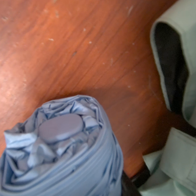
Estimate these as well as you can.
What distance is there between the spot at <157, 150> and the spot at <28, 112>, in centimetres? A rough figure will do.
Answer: roughly 11 centimetres
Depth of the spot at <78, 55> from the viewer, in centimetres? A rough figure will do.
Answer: roughly 8 centimetres
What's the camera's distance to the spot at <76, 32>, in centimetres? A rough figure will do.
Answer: roughly 7 centimetres
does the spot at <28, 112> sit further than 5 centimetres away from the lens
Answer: yep
